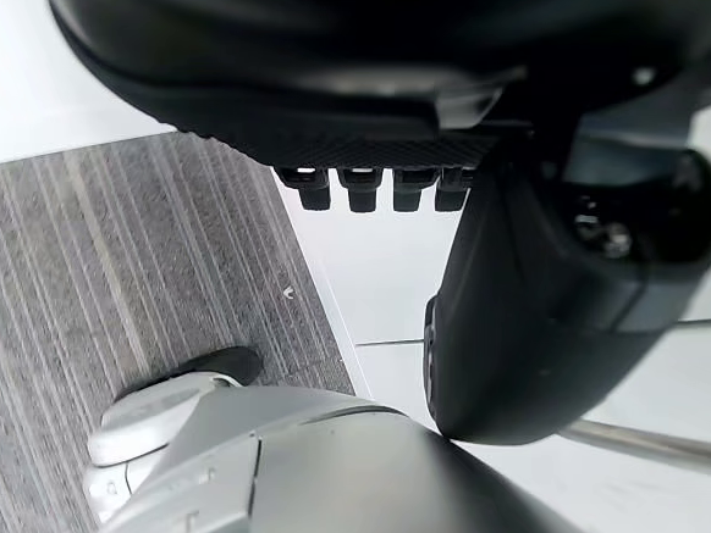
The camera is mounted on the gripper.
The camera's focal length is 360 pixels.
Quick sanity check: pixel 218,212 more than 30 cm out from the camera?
yes
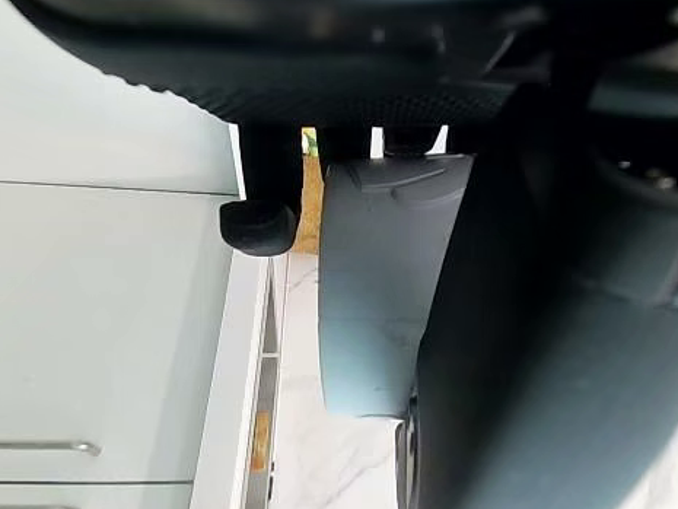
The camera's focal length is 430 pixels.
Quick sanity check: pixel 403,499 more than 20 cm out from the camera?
no
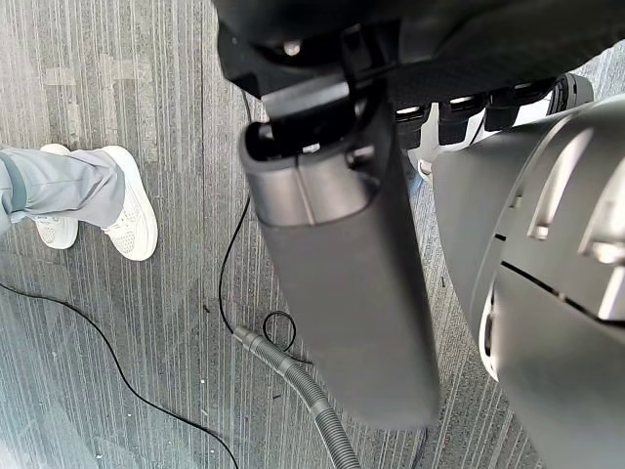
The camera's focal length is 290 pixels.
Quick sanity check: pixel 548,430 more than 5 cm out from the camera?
yes
